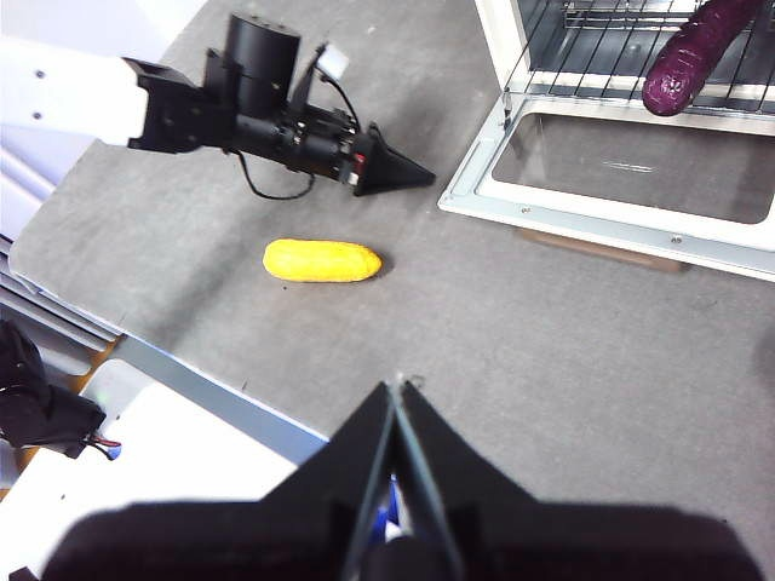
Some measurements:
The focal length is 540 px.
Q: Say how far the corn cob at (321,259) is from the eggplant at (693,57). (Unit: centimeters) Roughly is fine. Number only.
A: 35
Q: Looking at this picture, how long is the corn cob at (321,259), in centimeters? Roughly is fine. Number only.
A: 13
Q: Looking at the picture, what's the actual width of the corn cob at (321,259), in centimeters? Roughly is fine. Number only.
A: 4
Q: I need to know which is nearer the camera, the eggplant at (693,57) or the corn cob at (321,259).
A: eggplant
